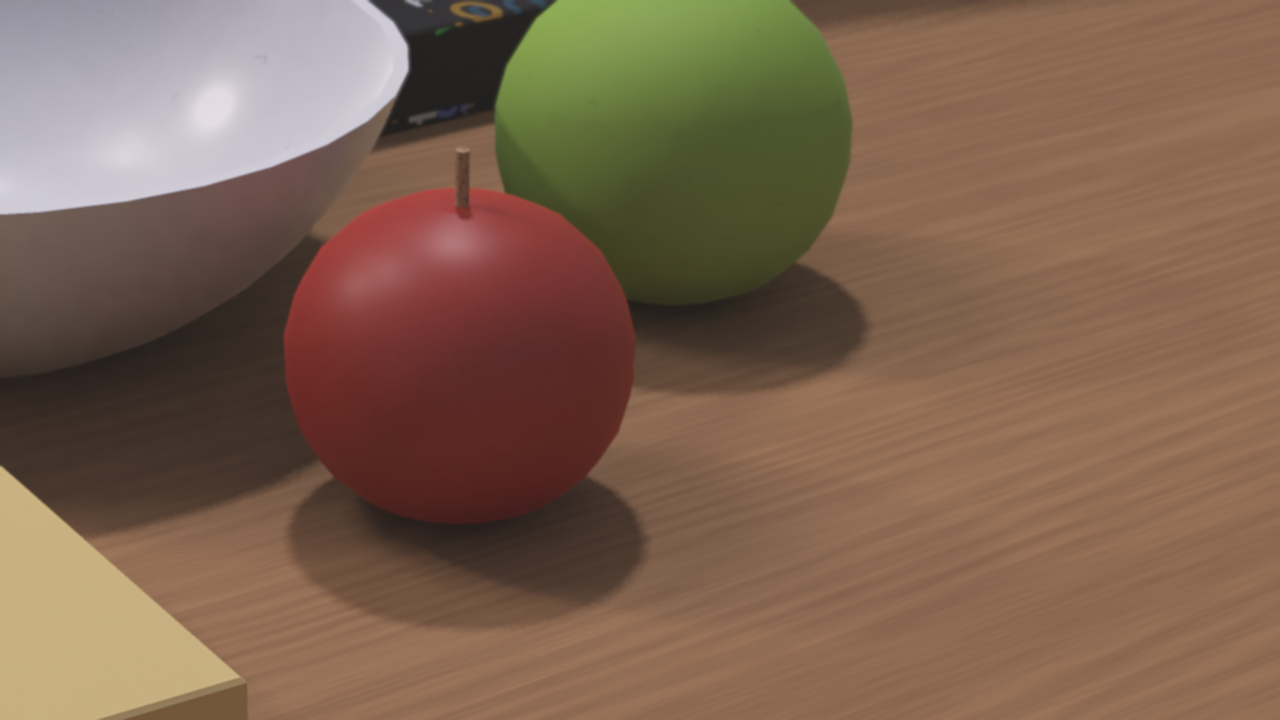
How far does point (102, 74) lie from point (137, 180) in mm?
29

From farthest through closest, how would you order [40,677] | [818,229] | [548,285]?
[818,229] > [548,285] > [40,677]

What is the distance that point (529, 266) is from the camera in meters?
0.54

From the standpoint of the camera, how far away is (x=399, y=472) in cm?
53.9

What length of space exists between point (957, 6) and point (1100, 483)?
0.956ft

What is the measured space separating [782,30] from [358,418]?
0.471 ft

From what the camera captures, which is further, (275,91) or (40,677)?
(275,91)

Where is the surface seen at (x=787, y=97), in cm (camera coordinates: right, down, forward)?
(2.9, -5.2, 62.5)

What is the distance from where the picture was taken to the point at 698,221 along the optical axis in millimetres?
623

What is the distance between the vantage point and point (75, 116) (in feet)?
2.29

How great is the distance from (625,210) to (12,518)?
16.6cm

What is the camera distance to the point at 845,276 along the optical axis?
67.6 cm

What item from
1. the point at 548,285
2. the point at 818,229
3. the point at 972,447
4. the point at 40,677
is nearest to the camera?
the point at 40,677

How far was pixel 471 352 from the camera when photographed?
1.739ft

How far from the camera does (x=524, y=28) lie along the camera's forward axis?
76.2cm

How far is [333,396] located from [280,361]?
0.09 metres

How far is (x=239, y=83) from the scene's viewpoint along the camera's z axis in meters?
0.69

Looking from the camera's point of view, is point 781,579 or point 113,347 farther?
point 113,347

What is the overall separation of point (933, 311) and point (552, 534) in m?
0.13

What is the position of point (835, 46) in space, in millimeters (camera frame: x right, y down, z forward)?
(51, -81, 819)

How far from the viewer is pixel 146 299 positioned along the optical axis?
584 millimetres

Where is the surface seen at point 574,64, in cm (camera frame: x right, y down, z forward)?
(-1.3, -5.8, 62.5)
